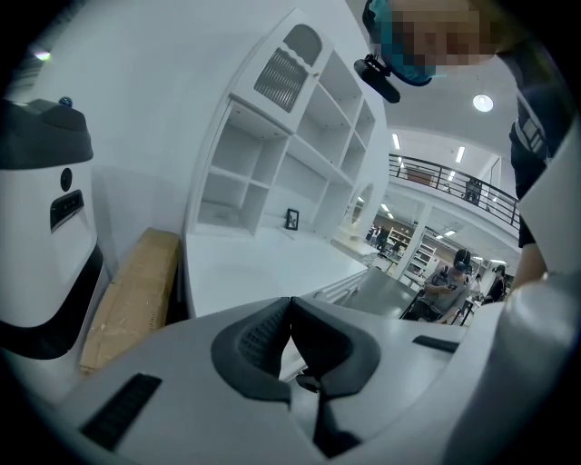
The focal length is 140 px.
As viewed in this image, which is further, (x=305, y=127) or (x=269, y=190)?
(x=305, y=127)

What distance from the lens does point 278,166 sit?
1.854ft

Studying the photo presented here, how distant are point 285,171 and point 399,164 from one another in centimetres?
492.7

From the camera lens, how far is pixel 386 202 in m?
4.957

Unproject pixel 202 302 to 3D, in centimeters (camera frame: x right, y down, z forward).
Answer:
(-17.5, 14.6, 23.5)

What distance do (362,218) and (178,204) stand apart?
2253 mm

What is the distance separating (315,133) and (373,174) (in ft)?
4.339

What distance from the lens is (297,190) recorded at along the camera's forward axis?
102.7 centimetres

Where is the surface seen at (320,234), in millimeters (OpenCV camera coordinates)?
(287, 32, 1250)

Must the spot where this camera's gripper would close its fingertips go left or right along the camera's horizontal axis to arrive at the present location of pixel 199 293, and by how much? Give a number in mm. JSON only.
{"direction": "left", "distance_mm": 202}

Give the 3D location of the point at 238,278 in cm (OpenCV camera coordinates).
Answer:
(-13.9, 12.9, 35.3)

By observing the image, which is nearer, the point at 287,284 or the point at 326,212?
the point at 287,284

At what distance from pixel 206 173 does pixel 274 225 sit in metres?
0.635

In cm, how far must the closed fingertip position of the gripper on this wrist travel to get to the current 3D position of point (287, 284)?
31.8

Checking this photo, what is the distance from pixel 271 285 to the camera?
0.377 metres

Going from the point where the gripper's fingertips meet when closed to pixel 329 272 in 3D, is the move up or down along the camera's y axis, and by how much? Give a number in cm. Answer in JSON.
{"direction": "down", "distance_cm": 13.5}

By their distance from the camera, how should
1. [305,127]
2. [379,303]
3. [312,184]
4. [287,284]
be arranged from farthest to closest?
[379,303] > [312,184] > [305,127] > [287,284]

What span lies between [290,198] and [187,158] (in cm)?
70.5

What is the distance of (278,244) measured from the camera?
0.699 meters

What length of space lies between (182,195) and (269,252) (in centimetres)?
51.3

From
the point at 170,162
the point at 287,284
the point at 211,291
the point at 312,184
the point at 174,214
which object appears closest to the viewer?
the point at 211,291

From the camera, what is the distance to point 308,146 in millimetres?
609

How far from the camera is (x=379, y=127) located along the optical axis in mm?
1370

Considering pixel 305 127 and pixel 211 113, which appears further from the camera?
pixel 305 127

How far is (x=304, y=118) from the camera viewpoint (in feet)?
2.535

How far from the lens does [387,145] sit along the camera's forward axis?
1710 millimetres

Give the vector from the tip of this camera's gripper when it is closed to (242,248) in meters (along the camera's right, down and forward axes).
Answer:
(-0.189, 0.014, 0.412)
